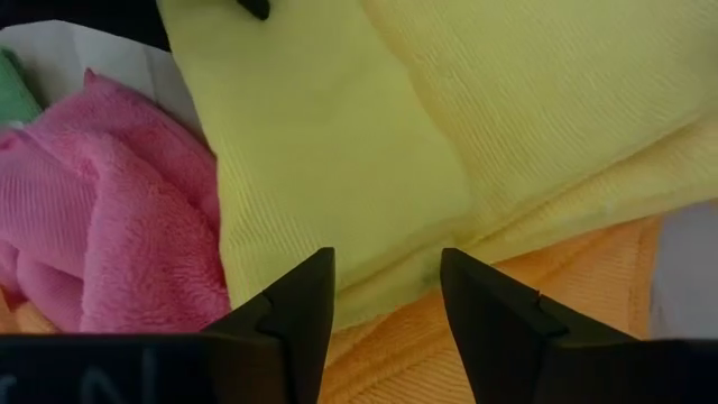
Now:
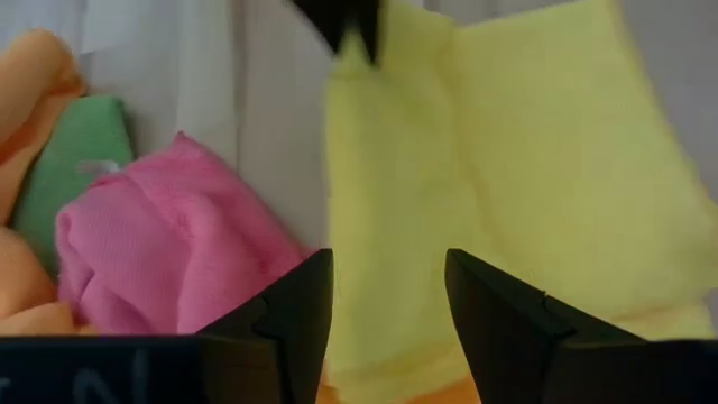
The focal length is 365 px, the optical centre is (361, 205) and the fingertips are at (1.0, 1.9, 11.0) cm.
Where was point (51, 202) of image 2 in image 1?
out of view
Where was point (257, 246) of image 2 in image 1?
[181, 180]
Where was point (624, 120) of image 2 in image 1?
out of view
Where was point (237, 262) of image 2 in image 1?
[152, 200]
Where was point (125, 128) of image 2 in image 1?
[24, 82]
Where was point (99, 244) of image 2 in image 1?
[8, 214]
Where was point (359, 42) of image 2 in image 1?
out of view
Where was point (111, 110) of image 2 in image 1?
[2, 65]
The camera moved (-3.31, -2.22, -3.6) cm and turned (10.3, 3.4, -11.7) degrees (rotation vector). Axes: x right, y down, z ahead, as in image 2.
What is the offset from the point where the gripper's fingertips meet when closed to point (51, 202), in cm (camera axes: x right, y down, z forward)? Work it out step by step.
Match in image 1: out of view, so can't triangulate
Estimated depth ≈ 23.0 cm
Right of the camera ≈ -19.9 cm
Down from the camera ≈ -0.2 cm
From the fingertips = (right, down, depth) − fingertips = (-19.9, -0.2, 23.0) − (1.0, 1.9, 11.0) = (-20.9, -2.1, 12.0) cm
Would closing now pinch that exact spot? no
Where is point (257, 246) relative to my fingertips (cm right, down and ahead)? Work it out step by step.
Match in image 1: (181, 180)
Lens distortion: small
Corrected for the turn = (181, 180) rotated by (-10.3, -3.4, 11.7) degrees = (157, 206)
Parallax in x = 157 − 257 = -100 px
Pixels from centre = 157 − 361 = -204 px
Depth = (focal length × move right − pixels from centre × move ahead) / parallax = (365 × (-3.31) − (-204) × (-3.6)) / (-100) = (-1208.15 − 734.4) / (-100) = -1942.55 / (-100) = 19.4 cm
Right of the camera = (x − centre x) × depth / focal length = (257 − 361) × 19.4 / 365 = -5.5 cm
Down from the camera = (y − centre y) × depth / focal length = (246 − 205) × 19.4 / 365 = 2.2 cm
From the fingertips = (right, down, depth) − fingertips = (-5.5, 2.2, 19.4) − (1.0, 1.9, 11.0) = (-6.5, 0.3, 8.4) cm
Would closing now pinch that exact spot? no
